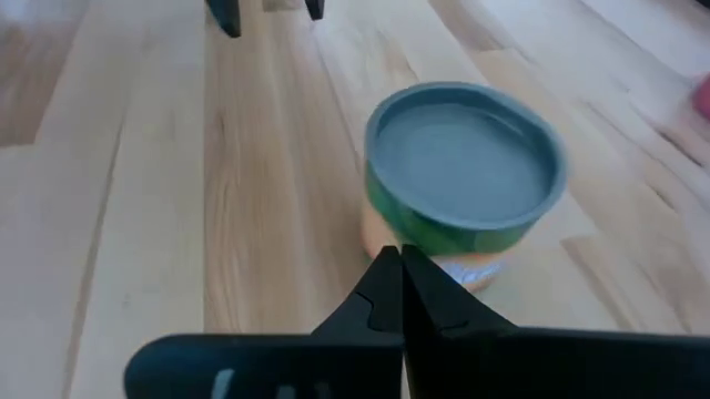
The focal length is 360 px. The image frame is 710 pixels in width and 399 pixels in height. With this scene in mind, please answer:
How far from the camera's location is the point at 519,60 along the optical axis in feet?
0.831

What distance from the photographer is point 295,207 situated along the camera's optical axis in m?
0.174

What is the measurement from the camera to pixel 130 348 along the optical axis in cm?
13.4

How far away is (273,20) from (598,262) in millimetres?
272

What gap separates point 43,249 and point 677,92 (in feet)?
1.221

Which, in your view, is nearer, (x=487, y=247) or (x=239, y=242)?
(x=487, y=247)

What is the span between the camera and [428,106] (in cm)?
14.1

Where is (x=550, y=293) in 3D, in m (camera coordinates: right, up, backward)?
(0.082, -0.038, -0.150)

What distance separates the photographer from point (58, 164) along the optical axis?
0.618 feet

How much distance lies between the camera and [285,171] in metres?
0.188

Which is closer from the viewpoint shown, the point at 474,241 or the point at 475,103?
the point at 474,241

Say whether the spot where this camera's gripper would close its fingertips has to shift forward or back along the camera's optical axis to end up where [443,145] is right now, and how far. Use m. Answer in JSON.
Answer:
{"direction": "forward", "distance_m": 0.021}

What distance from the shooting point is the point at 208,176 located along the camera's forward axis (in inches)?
7.29

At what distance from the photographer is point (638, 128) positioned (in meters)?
0.213

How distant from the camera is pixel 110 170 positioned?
0.186 meters

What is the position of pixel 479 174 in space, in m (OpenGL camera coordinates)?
(0.042, 0.010, -0.121)

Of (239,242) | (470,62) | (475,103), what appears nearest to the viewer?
(475,103)

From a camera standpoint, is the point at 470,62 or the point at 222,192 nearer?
the point at 222,192

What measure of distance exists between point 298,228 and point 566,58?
0.231 m

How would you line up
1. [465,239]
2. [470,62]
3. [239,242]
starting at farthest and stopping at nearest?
[470,62] > [239,242] > [465,239]

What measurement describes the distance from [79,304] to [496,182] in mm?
169

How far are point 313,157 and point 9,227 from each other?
0.479 ft

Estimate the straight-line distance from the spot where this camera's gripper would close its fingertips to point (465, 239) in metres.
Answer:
0.024

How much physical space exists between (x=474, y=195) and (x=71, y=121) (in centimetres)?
23.0

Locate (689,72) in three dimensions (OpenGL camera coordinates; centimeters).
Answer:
(23.3, 9.2, -24.8)

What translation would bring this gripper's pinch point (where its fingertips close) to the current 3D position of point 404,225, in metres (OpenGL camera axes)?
(0.005, 0.011, -0.009)

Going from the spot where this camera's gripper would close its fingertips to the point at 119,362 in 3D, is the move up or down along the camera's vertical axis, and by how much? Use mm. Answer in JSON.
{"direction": "down", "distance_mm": 41}
